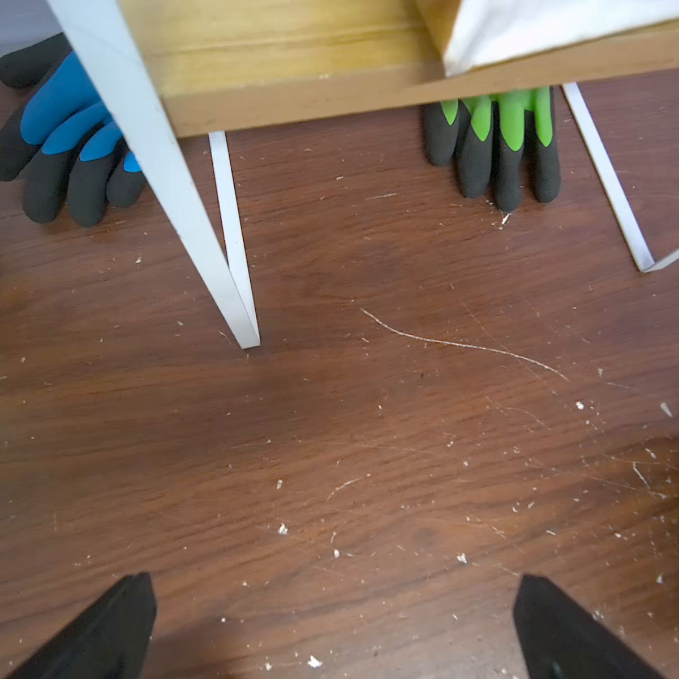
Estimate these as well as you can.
If this image were mirrored left-to-right, would the green glove at pixel column 493, row 146 then be to the left or right of the blue glove at pixel column 64, row 136? Left
If the blue glove at pixel column 64, row 136 were packed so it is in the same image column as the green glove at pixel column 493, row 146, would that mean pushing it left? No
